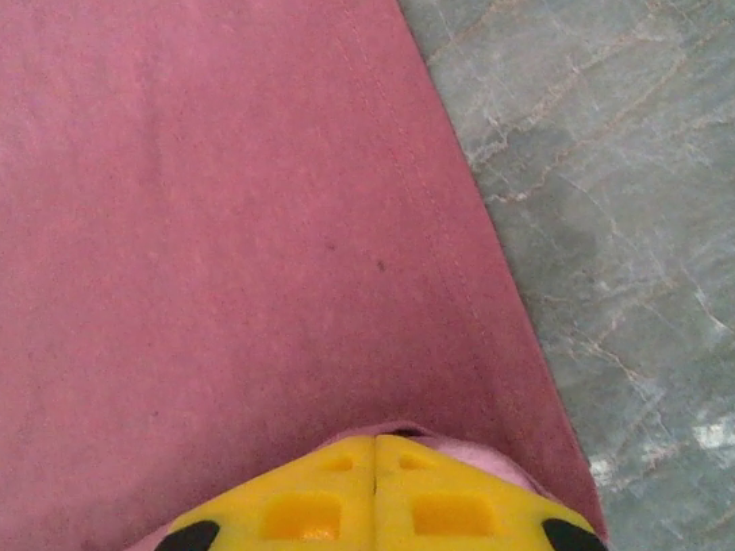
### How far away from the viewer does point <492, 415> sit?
17.1 cm

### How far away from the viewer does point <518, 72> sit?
15.0 cm

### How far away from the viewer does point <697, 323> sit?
15.1 cm

